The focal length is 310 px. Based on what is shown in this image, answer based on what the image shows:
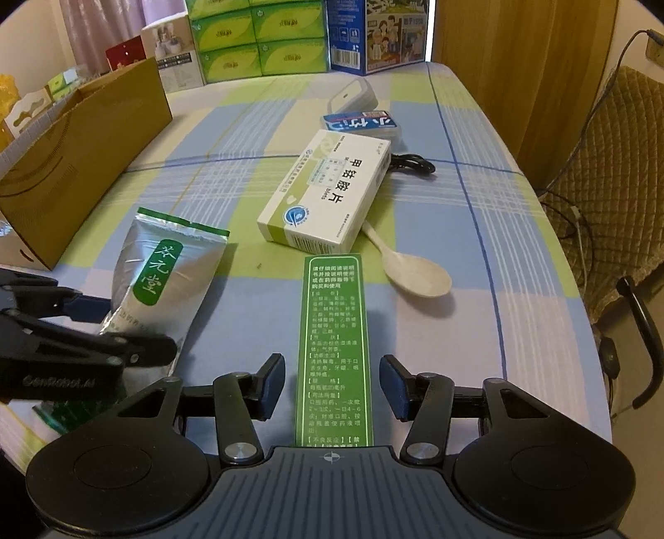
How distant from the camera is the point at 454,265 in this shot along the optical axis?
8.99 inches

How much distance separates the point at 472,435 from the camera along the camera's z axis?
0.493ft

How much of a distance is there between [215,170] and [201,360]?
230mm

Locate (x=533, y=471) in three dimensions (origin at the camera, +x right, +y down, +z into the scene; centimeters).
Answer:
(4.0, 3.6, 4.3)

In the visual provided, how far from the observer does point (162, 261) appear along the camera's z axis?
0.604ft

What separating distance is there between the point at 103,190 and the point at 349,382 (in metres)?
0.404

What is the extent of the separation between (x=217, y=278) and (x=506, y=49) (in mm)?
782

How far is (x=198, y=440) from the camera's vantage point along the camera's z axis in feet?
0.506

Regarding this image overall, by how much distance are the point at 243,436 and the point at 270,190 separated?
0.267 meters

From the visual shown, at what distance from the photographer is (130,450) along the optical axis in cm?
4.9

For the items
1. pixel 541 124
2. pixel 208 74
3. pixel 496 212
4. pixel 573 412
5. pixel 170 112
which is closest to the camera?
pixel 573 412

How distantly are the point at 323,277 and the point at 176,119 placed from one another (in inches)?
19.07

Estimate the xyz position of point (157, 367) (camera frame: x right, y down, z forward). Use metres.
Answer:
(-0.106, 0.049, 0.164)

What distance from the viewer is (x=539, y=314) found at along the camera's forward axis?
0.646 feet

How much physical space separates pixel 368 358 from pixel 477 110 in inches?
18.57

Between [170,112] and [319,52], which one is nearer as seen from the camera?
[170,112]

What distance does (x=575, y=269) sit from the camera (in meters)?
0.595

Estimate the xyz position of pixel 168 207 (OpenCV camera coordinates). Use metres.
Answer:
(-0.173, -0.085, 0.291)

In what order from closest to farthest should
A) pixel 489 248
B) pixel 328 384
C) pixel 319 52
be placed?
pixel 328 384, pixel 489 248, pixel 319 52

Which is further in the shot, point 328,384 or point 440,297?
point 440,297

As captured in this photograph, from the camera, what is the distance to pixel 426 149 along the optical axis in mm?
325

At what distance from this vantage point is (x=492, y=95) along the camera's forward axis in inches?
23.25

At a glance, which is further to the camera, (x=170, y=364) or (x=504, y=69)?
(x=504, y=69)
